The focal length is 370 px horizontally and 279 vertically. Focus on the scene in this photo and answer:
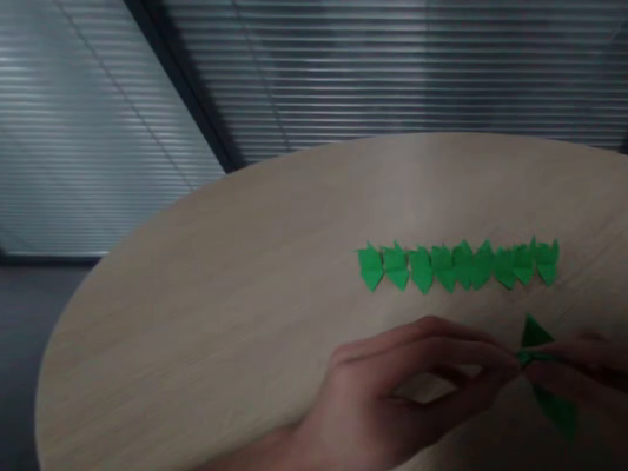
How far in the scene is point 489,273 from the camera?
0.356 m

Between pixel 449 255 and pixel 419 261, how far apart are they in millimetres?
34

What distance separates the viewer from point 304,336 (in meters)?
0.350

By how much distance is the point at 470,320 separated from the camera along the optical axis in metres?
0.321

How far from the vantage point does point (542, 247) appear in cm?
35.0

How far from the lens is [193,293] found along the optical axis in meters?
0.425

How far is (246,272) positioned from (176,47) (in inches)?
33.86

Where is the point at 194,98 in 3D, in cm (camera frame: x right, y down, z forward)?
(-25.8, -42.7, 106.5)

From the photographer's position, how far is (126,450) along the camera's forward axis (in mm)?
289

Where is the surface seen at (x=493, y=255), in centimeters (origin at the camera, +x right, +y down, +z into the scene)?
(19.0, 2.6, 36.3)

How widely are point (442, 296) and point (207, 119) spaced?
0.973 m

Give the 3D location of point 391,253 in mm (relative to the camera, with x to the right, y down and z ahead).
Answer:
(82, 25, 392)

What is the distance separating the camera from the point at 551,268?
34.7 cm

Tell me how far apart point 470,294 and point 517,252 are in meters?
0.082

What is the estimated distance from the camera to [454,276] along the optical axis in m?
0.364

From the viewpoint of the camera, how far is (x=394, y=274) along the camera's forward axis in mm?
384
